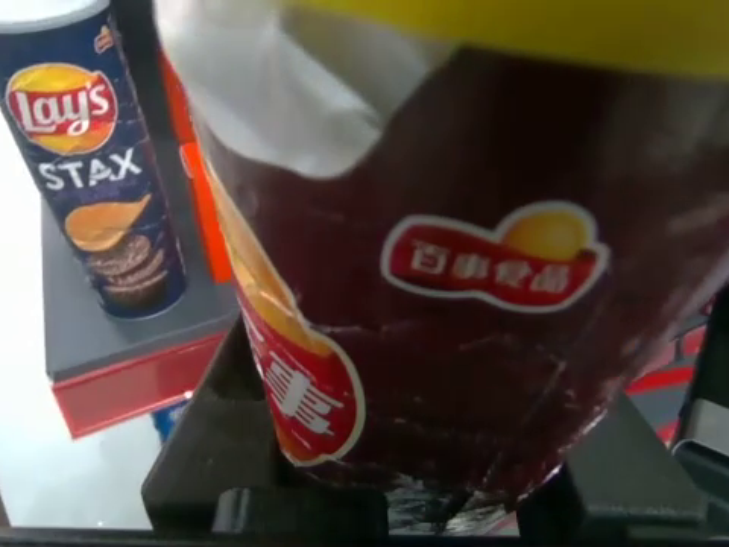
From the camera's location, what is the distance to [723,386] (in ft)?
1.412

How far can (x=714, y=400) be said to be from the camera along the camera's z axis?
16.60 inches

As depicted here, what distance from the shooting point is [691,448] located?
0.395 m

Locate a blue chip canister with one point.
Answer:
(79, 167)

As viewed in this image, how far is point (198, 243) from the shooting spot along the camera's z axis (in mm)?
399

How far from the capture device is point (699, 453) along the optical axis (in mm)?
391

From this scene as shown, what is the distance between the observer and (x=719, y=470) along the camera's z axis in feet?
1.262
